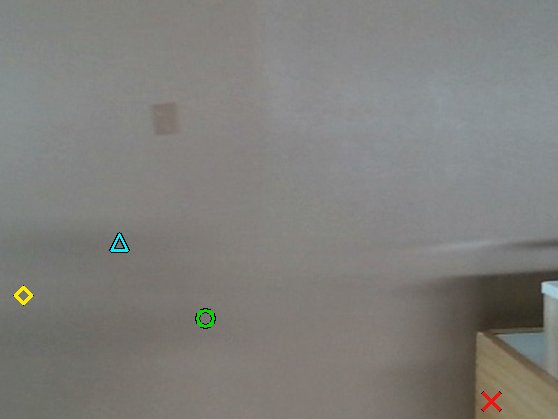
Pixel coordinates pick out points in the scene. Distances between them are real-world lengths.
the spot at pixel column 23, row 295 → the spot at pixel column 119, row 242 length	4.4 in
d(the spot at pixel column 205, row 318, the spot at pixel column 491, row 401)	11.8 in
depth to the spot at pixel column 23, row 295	20.7 in
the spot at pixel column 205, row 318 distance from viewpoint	21.1 in
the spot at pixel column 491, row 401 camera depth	20.4 in
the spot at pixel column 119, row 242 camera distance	20.6 in
